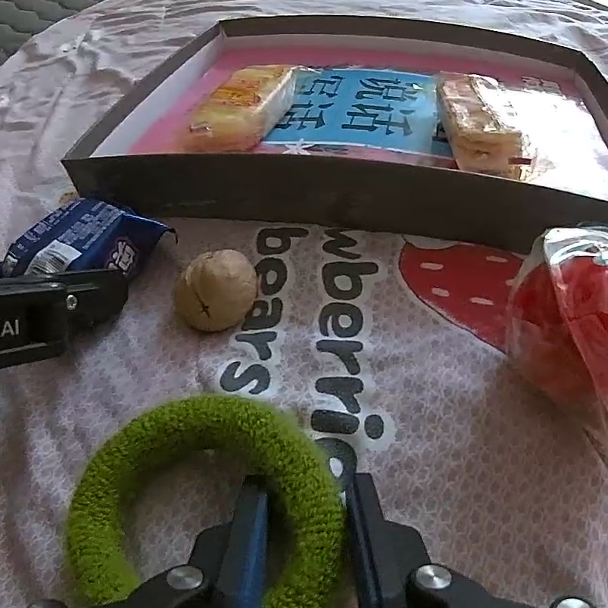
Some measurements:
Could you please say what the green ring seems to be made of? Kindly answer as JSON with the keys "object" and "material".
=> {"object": "green ring", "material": "knitted or fuzzy yarn"}
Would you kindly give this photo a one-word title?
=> Gripper
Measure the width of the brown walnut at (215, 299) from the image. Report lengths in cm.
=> 3.2 cm
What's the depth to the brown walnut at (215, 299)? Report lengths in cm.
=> 16.5 cm
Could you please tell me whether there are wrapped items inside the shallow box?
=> Yes, there are wrapped items inside the box.
